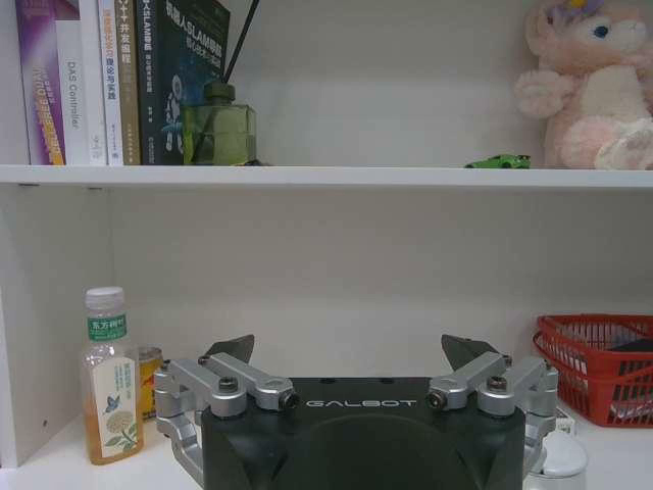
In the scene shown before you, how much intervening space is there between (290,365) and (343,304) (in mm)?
143

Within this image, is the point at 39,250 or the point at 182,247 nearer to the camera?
the point at 39,250

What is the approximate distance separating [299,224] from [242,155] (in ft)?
0.580

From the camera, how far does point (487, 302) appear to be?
27.55 inches

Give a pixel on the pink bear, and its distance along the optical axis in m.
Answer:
(592, 88), 0.556 m

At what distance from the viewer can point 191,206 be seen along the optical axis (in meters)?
0.668

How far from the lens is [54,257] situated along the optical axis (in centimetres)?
53.1

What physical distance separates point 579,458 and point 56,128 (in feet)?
2.113

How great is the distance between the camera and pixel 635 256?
69.7 cm

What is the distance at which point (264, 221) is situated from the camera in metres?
0.673

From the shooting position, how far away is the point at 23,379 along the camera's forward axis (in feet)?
1.563

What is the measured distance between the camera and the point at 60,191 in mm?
542

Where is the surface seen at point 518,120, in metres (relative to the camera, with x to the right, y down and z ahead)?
(0.318, -0.215, 0.662)

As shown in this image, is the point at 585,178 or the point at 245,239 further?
the point at 245,239

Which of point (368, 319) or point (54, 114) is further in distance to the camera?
point (368, 319)

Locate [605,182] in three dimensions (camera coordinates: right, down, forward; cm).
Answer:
(30.6, -7.5, 43.7)

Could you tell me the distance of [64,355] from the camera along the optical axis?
1.809ft

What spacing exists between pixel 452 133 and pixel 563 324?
0.384m
